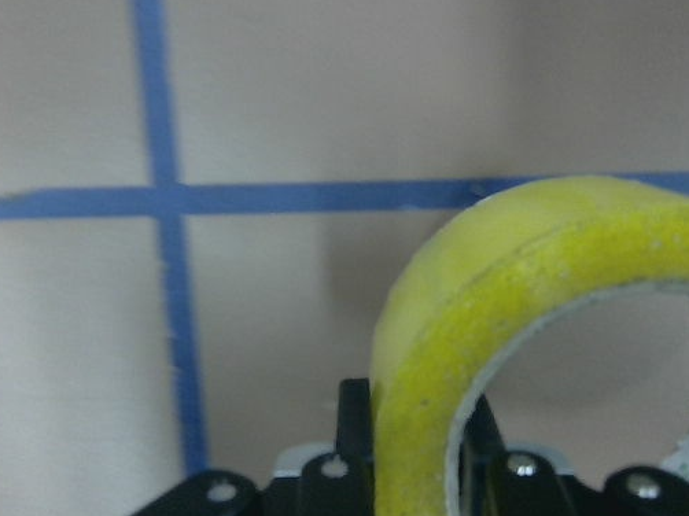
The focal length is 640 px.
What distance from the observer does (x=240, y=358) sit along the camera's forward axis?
0.225 m

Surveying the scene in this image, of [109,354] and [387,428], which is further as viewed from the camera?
[109,354]

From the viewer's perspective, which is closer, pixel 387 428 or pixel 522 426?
pixel 387 428

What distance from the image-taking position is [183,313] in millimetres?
221

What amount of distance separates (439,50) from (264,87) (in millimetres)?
57

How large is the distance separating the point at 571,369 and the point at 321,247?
0.326 ft

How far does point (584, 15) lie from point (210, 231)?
0.454ft

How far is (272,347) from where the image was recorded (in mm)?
224

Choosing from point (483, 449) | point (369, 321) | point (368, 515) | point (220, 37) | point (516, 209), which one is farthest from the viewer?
point (369, 321)

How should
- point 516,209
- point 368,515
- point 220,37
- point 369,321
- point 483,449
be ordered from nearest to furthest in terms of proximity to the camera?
point 368,515
point 483,449
point 516,209
point 220,37
point 369,321

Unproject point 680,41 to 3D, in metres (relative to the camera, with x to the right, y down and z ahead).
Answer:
(0.108, -0.069, 0.203)

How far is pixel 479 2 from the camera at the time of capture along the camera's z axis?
0.200 meters

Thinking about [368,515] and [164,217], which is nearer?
[368,515]

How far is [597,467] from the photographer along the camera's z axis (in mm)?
236

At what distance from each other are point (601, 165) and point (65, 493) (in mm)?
222

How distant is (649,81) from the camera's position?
20.5 cm

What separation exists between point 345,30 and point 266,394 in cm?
12.5

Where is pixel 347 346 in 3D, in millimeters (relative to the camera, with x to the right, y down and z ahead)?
(1, 31, 224)

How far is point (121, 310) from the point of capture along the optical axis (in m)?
0.221

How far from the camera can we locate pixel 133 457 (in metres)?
0.233

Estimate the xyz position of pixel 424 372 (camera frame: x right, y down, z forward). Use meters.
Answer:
(0.016, 0.022, 0.124)

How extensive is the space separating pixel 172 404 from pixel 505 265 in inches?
5.96

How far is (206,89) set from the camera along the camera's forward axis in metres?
0.205
